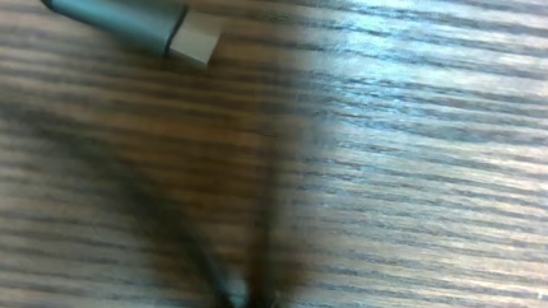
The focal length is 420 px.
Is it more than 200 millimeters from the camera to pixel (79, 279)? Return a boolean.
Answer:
false
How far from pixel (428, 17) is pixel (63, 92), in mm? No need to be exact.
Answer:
75 millimeters
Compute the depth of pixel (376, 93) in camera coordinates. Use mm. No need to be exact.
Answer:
87 millimeters
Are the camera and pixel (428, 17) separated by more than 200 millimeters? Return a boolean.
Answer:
false
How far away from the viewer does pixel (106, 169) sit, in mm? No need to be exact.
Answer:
86 millimeters
